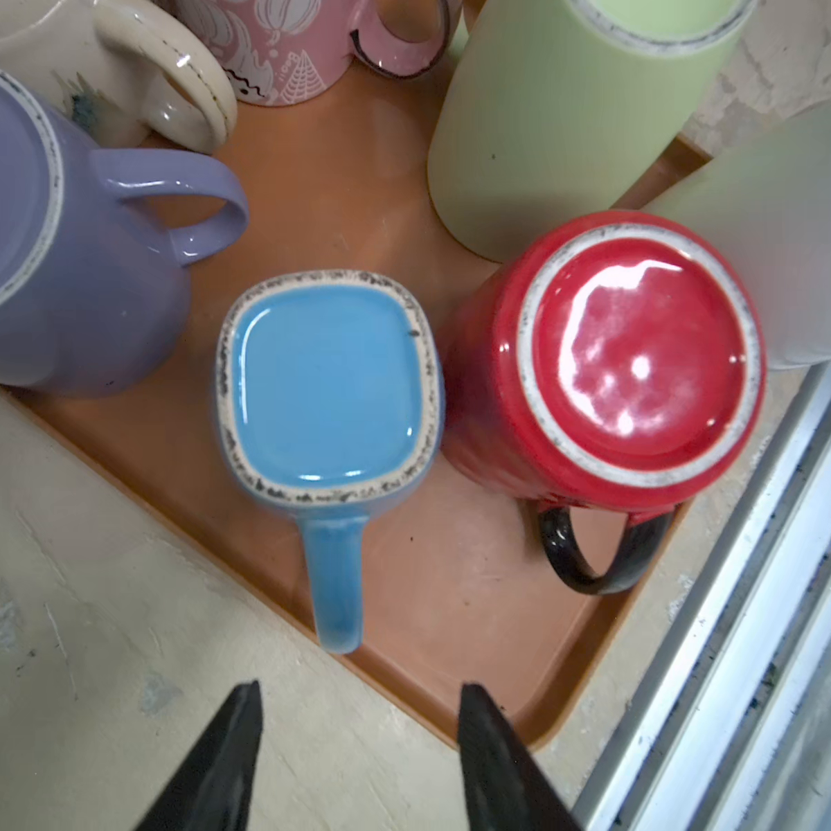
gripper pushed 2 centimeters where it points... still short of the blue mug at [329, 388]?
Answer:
yes
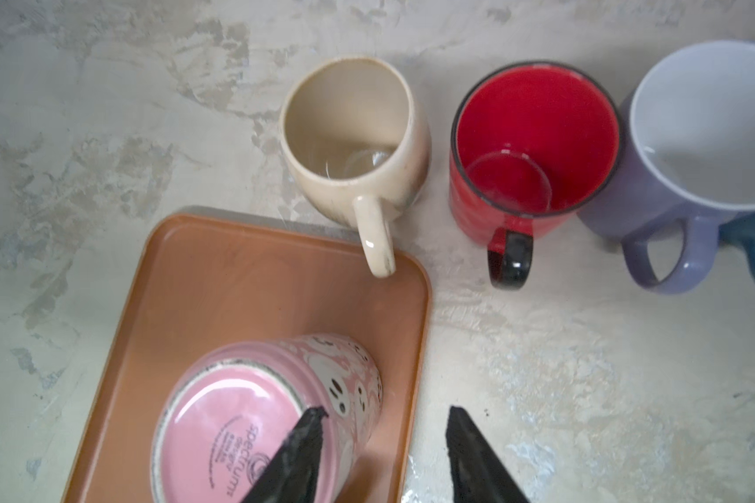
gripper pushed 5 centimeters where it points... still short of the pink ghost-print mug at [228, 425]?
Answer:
no
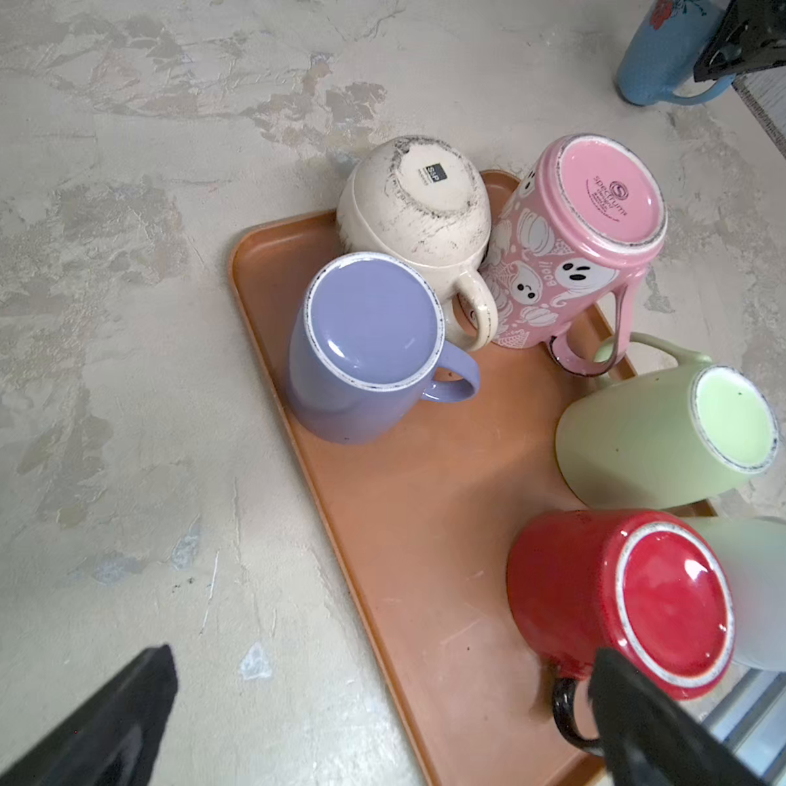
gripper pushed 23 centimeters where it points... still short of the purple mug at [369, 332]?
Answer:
no
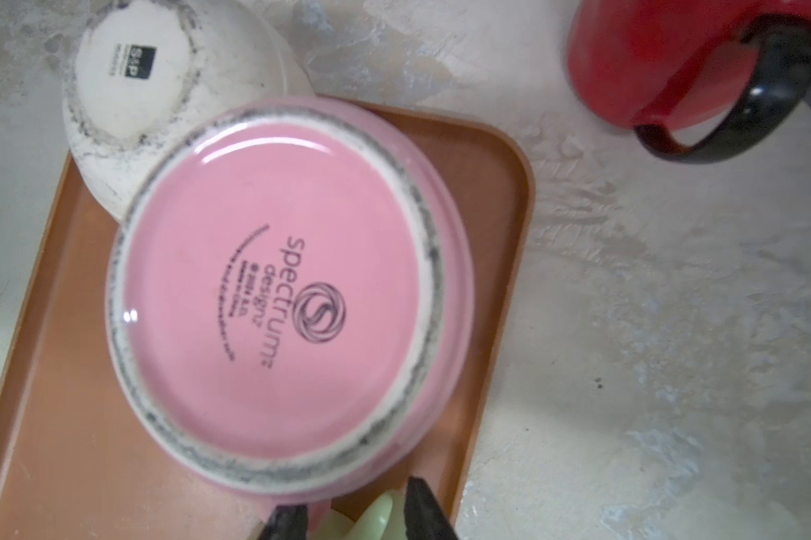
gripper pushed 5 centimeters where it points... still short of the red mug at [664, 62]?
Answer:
yes
